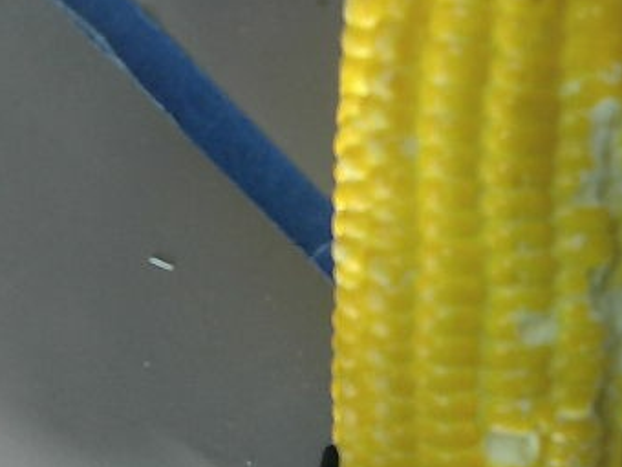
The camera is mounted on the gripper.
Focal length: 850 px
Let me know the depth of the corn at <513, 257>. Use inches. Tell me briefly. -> The corn at <513, 257> lies at roughly 4.1 in from the camera.
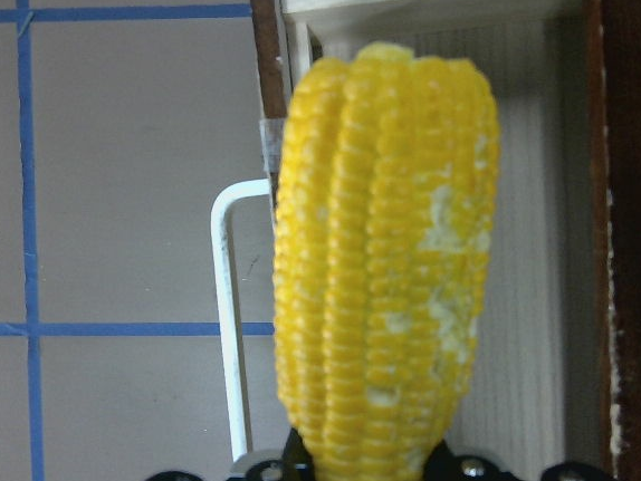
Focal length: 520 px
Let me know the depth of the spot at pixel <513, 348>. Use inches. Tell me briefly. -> The spot at pixel <513, 348> lies at roughly 10.3 in from the camera.
